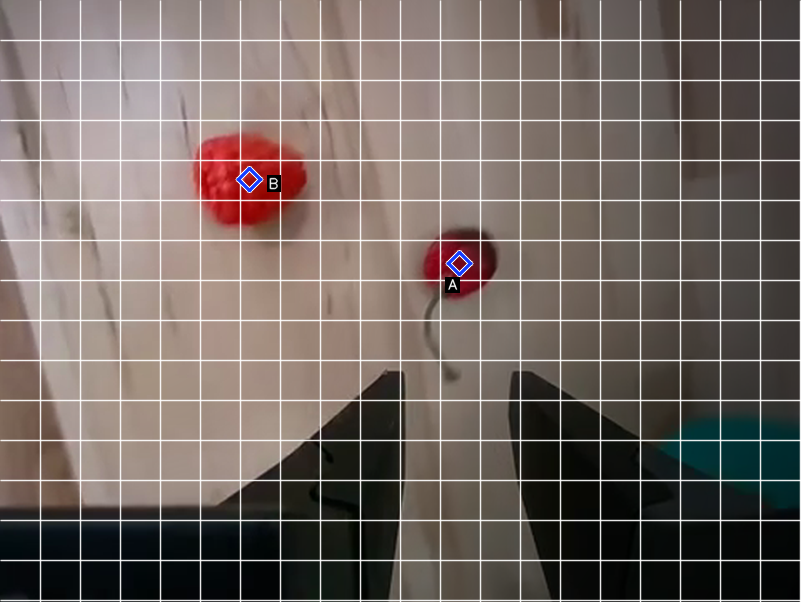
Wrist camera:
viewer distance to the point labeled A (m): 0.158
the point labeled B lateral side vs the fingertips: left
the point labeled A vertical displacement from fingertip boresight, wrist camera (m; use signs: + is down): -0.013
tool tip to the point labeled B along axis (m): 0.034
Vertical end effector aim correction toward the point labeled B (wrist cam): up
